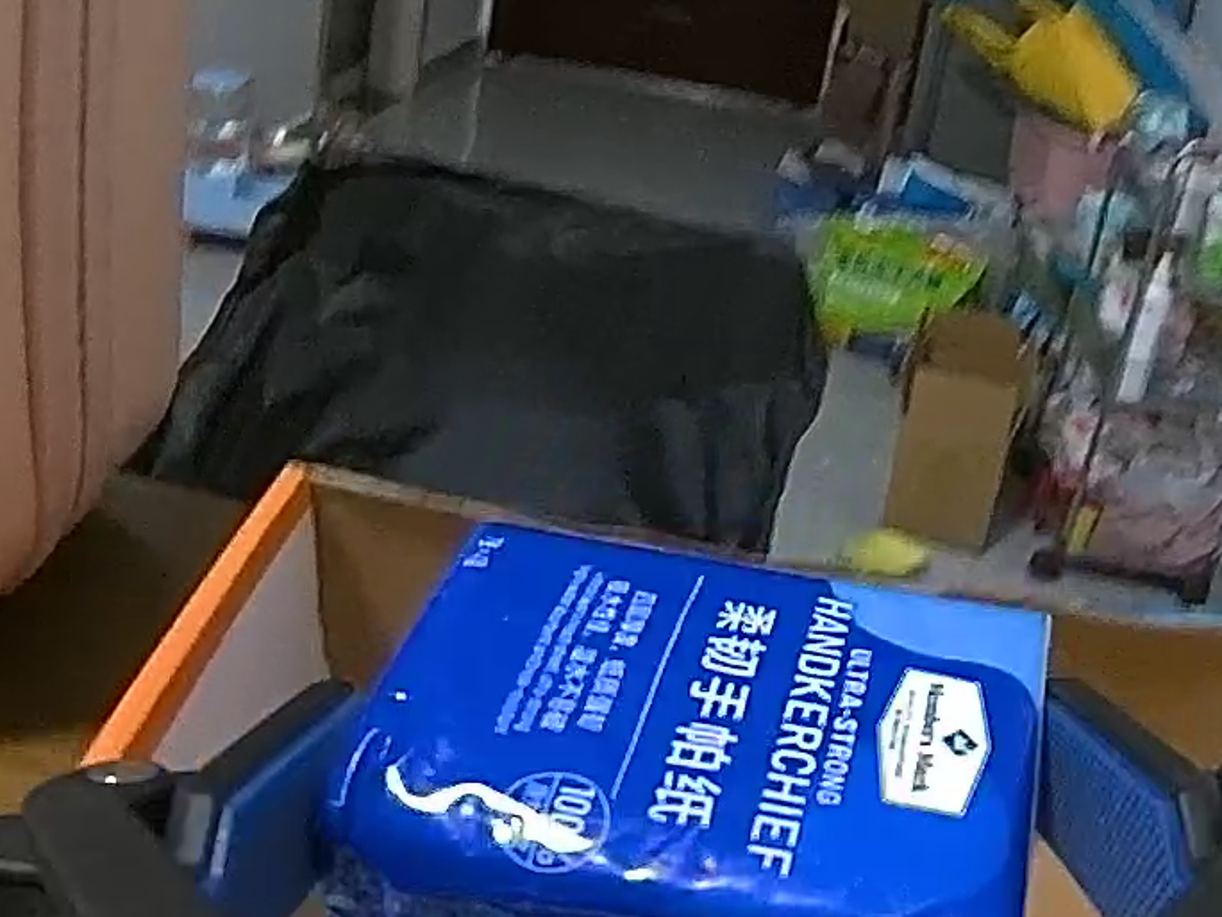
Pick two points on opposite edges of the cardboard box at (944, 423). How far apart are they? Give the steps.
Physical span ≈ 16.5 cm
Edge pixels: (904, 416), (1013, 437)
Span in the image = √((1013 - 904)² + (437 - 416)²) = 111 px
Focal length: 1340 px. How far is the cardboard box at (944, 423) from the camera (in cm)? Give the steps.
Depth = focal length × physical span / span in the image = 1340 × 16.5 / 111 = 199.2 cm
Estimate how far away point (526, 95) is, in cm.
427.9
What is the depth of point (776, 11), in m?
4.51
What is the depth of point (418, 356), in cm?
111.0
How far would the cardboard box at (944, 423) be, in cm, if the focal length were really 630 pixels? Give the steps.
Depth = focal length × physical span / span in the image = 630 × 16.5 / 111 = 93.6 cm
